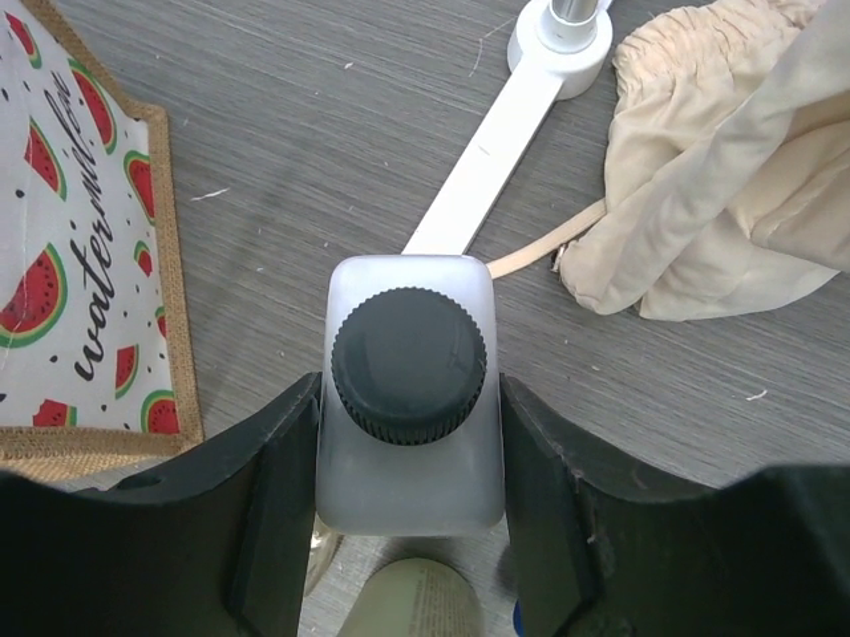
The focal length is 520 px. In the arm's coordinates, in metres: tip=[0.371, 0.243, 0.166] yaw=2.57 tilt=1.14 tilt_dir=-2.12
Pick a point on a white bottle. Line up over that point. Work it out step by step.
White bottle: at (408, 465)
Where the gripper would land: (410, 386)
Offset right in the picture ≈ 0.001 m
Offset up in the picture ≈ -0.022 m
Picture right, in the arm's axes = (cos(yaw), sin(yaw)) = (cos(2.57), sin(2.57)) = (-0.841, 0.541)
Picture up, in the arm's axes = (-sin(yaw), cos(yaw)) = (-0.541, -0.841)
Move = offset right × picture right + offset up × picture up = 0.001 × (-0.841, 0.541) + (-0.022) × (-0.541, -0.841) = (0.011, 0.019) m
Goal = tip + move = (0.371, 0.243) + (0.011, 0.019) = (0.382, 0.262) m
Length of the move = √(0.011² + 0.019²) = 0.022 m
Lined up before moving (within 0.02 m)? 0.022 ≥ 0.02, so no
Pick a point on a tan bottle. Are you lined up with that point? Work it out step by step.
Tan bottle: at (415, 597)
Where the gripper would land: (410, 386)
Offset right in the picture ≈ -0.005 m
Offset up in the picture ≈ -0.078 m
Picture right, in the arm's axes = (cos(yaw), sin(yaw)) = (cos(2.57), sin(2.57)) = (-0.841, 0.541)
Picture up, in the arm's axes = (-sin(yaw), cos(yaw)) = (-0.541, -0.841)
Move = offset right × picture right + offset up × picture up = -0.005 × (-0.841, 0.541) + (-0.078) × (-0.541, -0.841) = (0.046, 0.063) m
Goal = tip + move = (0.371, 0.243) + (0.046, 0.063) = (0.417, 0.306) m
Length of the move = √(0.046² + 0.063²) = 0.078 m
Lined up (within 0.02 m)? 0.078 ≥ 0.02, so no
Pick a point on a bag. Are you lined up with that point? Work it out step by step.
Bag: at (98, 394)
Where the gripper would land: (410, 386)
Offset right in the picture ≈ -0.149 m
Offset up in the picture ≈ 0.009 m
Picture right, in the arm's axes = (cos(yaw), sin(yaw)) = (cos(2.57), sin(2.57)) = (-0.841, 0.541)
Picture up, in the arm's axes = (-sin(yaw), cos(yaw)) = (-0.541, -0.841)
Move = offset right × picture right + offset up × picture up = -0.149 × (-0.841, 0.541) + 0.009 × (-0.541, -0.841) = (0.120, -0.088) m
Goal = tip + move = (0.371, 0.243) + (0.120, -0.088) = (0.491, 0.155) m
Length of the move = √(0.120² + (-0.088)²) = 0.149 m
Lined up (within 0.02 m)? 0.149 ≥ 0.02, so no
